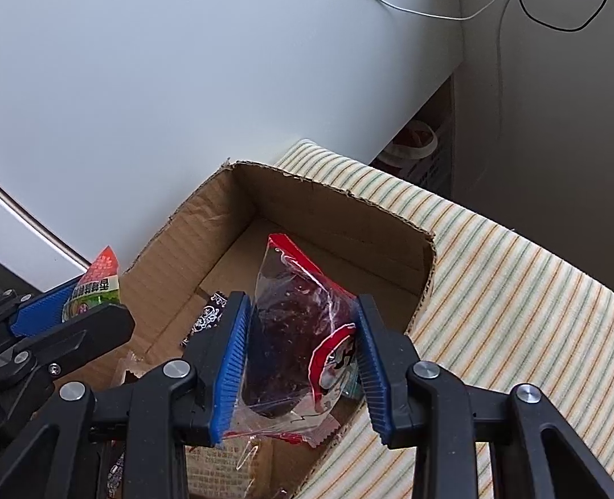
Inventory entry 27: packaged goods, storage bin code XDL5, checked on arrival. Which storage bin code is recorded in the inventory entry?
XDL5

What is the depth value of the surface at <18, 121>? Use a full sentence.
The surface at <18, 121> appears at a camera distance of 15.4 centimetres.

Can you tell if the striped cloth at pixel <551, 339> is closer to the camera than the surface at <402, 203>? (yes/no)
yes

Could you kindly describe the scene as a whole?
A gripper with black and blue fingers holds a transparent package with red markings over an open cardboard box containing other packaged items. The box rests on a striped cloth, beside a smooth, pale grey surface. Part of another gripper, with a colourful wrapper at its tip, is visible on the left.

From the camera's point of view, is the surface at <161, 198> more than 20 centimetres away? (yes/no)
yes

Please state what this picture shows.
The picture shows a black and blue robotic gripper holding a clear plastic package with red trim above an open cardboard box.

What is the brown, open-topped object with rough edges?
A cardboard box

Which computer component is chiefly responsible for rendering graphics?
The graphics processing unit (GPU)

Please report the distance between the lens and the surface at <310, 112>. Use a full sentence.
The distance from the camera to the surface at <310, 112> comes out to 33.7 centimetres.

